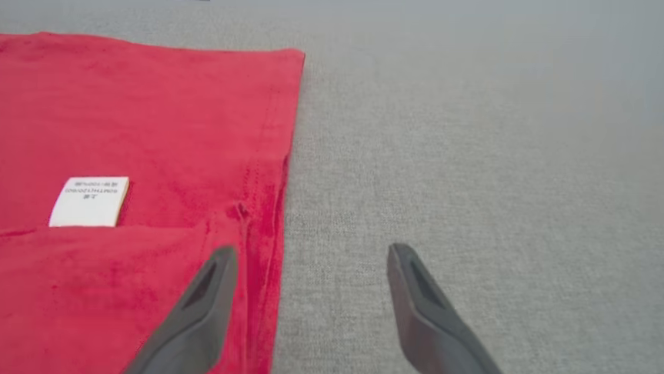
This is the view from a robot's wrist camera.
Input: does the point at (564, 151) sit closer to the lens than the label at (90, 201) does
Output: nope
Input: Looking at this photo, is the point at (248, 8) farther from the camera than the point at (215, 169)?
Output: yep
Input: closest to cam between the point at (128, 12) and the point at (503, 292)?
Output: the point at (503, 292)
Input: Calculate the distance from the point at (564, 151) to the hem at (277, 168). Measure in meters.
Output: 0.174 m
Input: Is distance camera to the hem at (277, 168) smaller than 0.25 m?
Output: yep
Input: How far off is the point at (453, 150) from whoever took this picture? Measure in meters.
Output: 0.224 m
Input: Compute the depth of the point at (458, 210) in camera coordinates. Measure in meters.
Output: 0.191 m
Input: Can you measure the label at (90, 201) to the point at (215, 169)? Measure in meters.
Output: 0.055 m
